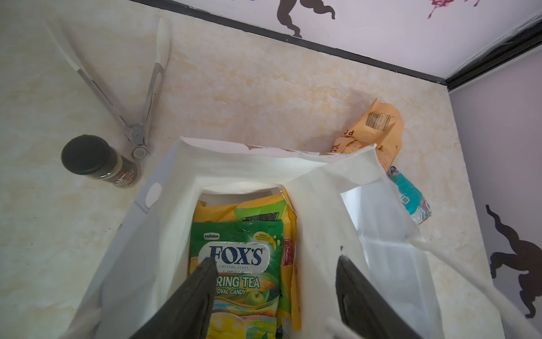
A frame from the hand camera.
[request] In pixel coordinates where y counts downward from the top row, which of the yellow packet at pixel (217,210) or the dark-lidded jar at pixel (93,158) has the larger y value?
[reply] the yellow packet
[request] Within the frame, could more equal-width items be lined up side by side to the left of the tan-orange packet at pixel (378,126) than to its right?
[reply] yes
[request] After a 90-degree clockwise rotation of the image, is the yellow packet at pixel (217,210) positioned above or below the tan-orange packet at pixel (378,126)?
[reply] above
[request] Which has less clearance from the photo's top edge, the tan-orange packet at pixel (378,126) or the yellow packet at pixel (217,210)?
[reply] the tan-orange packet
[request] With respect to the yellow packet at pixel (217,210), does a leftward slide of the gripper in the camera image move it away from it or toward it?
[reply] toward it
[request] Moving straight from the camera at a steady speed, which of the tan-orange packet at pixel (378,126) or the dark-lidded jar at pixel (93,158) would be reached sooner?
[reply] the dark-lidded jar
